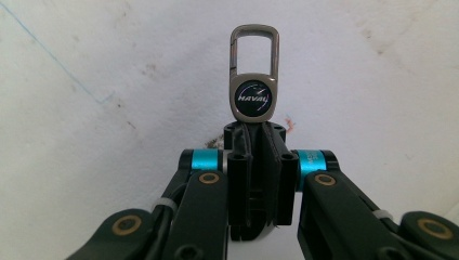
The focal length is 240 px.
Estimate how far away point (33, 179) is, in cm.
16.1
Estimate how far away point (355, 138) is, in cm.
18.3
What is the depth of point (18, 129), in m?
0.16
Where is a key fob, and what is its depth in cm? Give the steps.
Pixel: (252, 86)
Edge pixels: (254, 25), (254, 122)
Size in pixels = 122 - 25 = 97 px
Real size ~ 4.7 cm
Distance = focal length * real size / size in pixels = 240 * 4.7 / 97 = 11.6 cm
